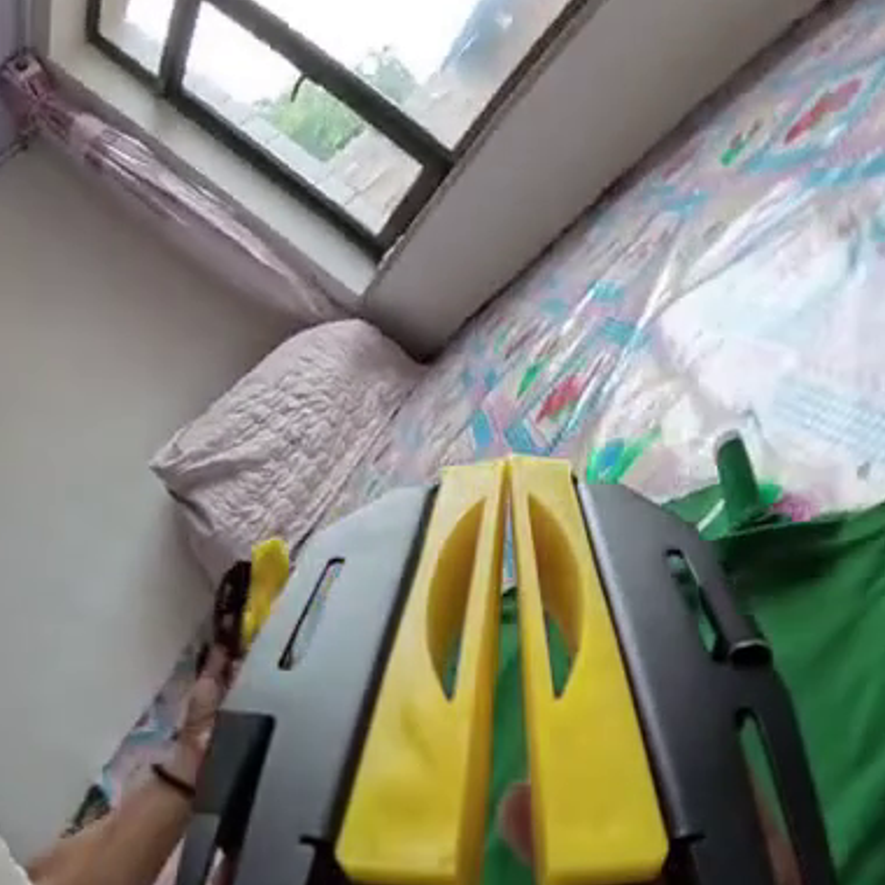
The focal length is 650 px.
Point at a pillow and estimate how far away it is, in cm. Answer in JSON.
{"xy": [275, 455], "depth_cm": 246.6}
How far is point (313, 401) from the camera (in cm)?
257.3
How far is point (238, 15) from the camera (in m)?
2.098
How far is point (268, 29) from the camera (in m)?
2.122
